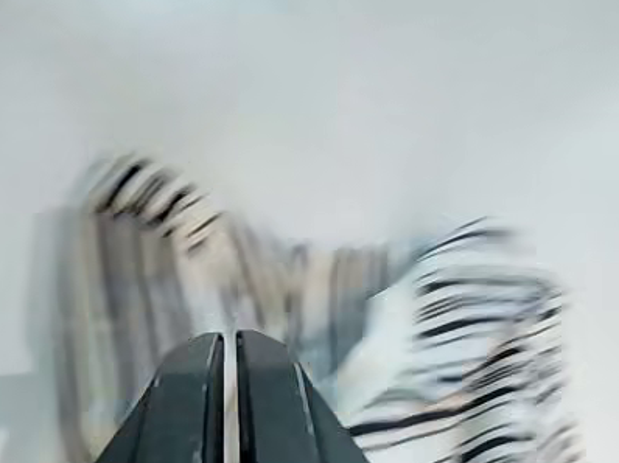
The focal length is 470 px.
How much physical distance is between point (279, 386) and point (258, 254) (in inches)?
3.97

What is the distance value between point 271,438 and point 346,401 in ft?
0.330

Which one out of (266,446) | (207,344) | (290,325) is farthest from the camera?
(290,325)

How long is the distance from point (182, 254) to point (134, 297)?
0.022 m

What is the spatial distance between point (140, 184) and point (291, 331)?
0.072 metres

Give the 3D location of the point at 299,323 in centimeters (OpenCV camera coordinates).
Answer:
(-0.3, 3.3, 16.6)

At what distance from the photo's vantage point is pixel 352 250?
0.197 meters

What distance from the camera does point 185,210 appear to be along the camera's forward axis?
0.534 ft

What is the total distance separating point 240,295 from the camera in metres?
0.159

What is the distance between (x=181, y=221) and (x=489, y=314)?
12.9 cm

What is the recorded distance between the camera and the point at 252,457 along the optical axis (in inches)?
2.40

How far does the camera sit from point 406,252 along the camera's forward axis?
0.680 feet

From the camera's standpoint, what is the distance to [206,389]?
71mm

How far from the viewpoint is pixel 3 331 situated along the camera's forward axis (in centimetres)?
12.8

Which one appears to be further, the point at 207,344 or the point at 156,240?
the point at 156,240

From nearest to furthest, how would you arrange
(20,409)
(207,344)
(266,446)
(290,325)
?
(266,446) → (207,344) → (20,409) → (290,325)

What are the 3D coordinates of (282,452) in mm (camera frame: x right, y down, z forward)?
(-3, 30, 62)

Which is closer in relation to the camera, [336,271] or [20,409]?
[20,409]

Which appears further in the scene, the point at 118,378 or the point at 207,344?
the point at 118,378

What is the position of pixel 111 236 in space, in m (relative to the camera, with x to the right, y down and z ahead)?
(-0.063, 0.001, 0.145)

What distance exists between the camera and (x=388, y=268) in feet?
0.650

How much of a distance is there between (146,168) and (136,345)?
0.207 ft

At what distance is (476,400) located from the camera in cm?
18.2
